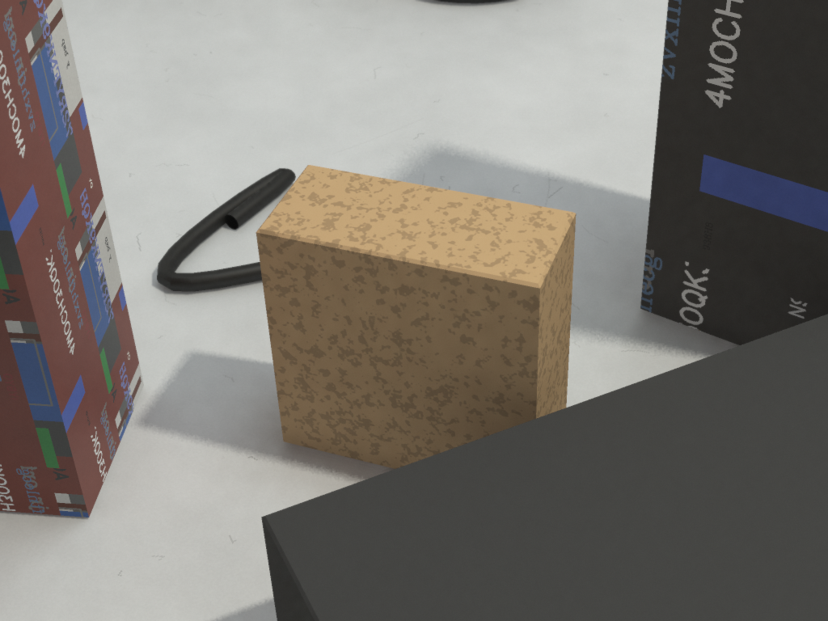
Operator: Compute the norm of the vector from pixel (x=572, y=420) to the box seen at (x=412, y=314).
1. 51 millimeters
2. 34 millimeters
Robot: 1
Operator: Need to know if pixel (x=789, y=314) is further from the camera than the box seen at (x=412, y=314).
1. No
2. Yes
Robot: 2
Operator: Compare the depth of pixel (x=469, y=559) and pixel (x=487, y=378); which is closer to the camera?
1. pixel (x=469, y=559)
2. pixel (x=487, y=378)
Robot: 1
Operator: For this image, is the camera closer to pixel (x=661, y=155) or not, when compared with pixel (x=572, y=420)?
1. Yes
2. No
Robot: 2
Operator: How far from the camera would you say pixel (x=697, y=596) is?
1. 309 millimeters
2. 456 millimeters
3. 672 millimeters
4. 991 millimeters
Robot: 1
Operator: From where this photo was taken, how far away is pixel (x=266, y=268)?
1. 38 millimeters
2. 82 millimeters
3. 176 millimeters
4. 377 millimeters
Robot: 4
